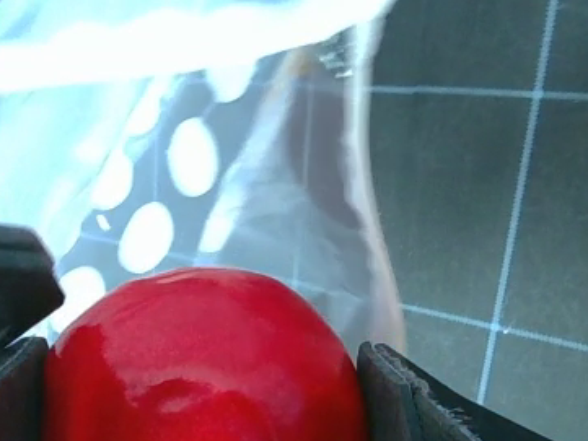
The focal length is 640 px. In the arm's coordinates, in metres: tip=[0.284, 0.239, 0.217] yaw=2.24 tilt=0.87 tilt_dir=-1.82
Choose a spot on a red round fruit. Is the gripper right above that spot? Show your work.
Red round fruit: at (206, 433)
Where the gripper would land: (203, 356)
Gap right in the image ≈ 0.024 m
Gap up in the image ≈ -0.001 m
Image right, in the arm's axes = (cos(yaw), sin(yaw)) = (cos(2.24), sin(2.24)) = (-0.620, 0.784)
Image up, in the arm's axes = (-sin(yaw), cos(yaw)) = (-0.784, -0.620)
Move = gap right × image right + gap up × image up = 0.024 × (-0.620, 0.784) + (-0.001) × (-0.784, -0.620) = (-0.014, 0.019) m
Target = tip + move = (0.284, 0.239) + (-0.014, 0.019) = (0.270, 0.258) m
Length of the move = √((-0.014)² + 0.019²) = 0.024 m
Lined up (within 0.02 m)? 0.024 ≥ 0.02, so no
